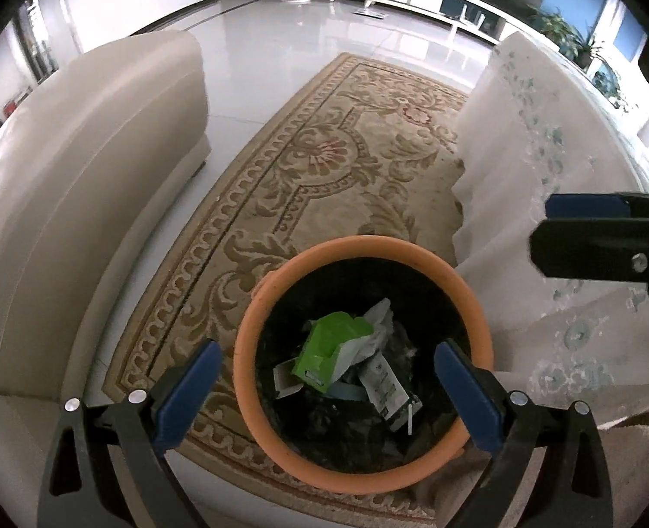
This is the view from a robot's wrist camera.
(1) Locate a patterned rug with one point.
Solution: (344, 155)
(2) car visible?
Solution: no
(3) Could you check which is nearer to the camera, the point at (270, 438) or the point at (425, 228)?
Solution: the point at (270, 438)
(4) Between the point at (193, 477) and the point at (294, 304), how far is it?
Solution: 42.4 centimeters
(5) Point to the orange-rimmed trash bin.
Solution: (365, 246)
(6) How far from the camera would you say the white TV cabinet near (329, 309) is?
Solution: I'd need a view that shows the white TV cabinet, and this one doesn't.
